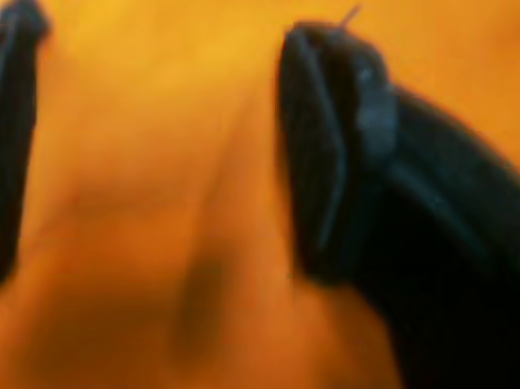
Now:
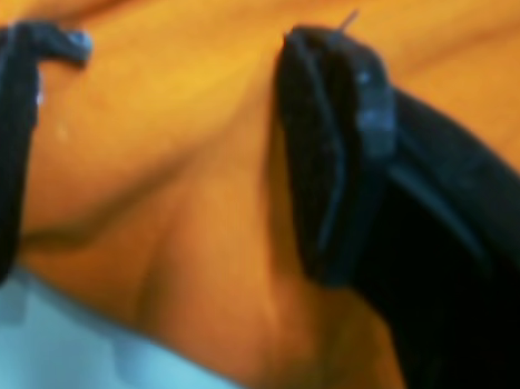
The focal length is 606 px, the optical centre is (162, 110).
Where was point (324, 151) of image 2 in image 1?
on the gripper
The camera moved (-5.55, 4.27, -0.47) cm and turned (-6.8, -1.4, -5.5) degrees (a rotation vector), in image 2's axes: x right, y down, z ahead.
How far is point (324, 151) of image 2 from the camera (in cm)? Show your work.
Same point in image 1: it moves with the camera, so can't triangulate
Depth ≈ 8.6 cm
